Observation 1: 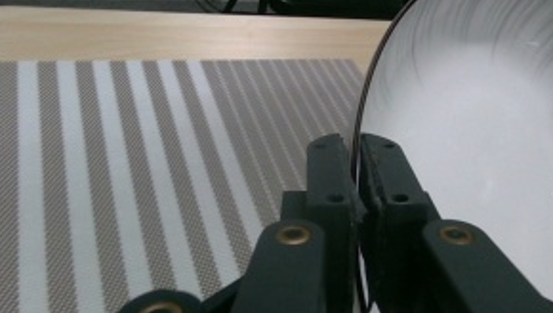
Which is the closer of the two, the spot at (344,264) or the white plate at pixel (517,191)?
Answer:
The spot at (344,264)
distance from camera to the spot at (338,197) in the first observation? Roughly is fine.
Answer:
80 mm
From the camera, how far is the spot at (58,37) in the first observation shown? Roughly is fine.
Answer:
323 mm
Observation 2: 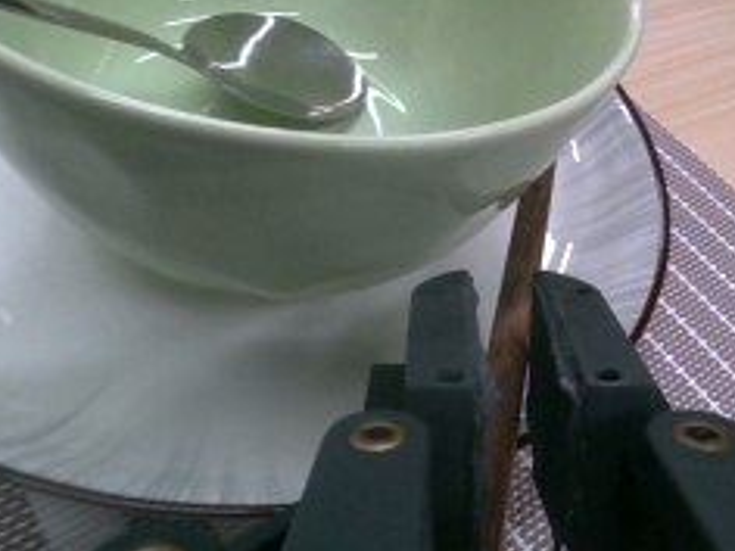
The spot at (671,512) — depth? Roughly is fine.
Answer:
59 mm
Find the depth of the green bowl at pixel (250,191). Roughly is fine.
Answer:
85 mm
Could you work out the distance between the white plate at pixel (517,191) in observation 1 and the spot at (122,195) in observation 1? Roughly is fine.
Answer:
211 mm
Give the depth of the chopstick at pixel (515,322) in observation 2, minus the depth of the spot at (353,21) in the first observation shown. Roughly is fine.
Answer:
-361 mm
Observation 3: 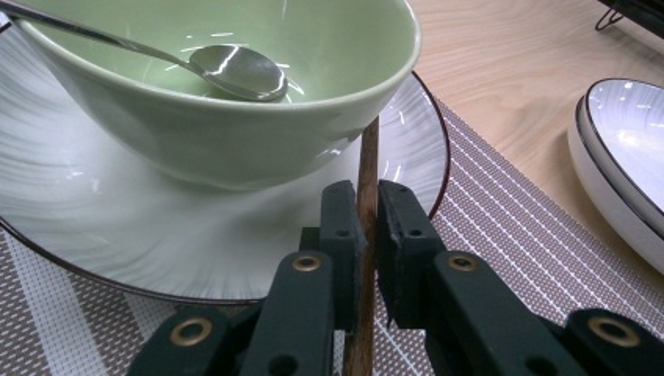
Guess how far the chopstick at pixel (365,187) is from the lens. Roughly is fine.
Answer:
101 mm
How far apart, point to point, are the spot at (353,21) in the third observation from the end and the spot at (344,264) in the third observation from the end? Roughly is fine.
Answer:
423 mm
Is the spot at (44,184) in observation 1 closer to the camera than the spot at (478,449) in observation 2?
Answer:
Nope
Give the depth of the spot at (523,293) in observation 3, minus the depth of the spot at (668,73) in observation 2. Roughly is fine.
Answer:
-93 mm
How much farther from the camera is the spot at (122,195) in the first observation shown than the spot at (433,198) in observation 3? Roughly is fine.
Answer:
123 mm
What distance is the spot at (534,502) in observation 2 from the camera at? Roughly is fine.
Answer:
125 mm
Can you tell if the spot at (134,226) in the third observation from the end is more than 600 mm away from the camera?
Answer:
Nope
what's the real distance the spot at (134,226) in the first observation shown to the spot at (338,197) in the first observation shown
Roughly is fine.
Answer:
188 mm
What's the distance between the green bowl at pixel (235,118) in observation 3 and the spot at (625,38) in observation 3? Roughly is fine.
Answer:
574 mm
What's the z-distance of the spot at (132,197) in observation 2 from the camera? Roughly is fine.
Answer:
91 mm
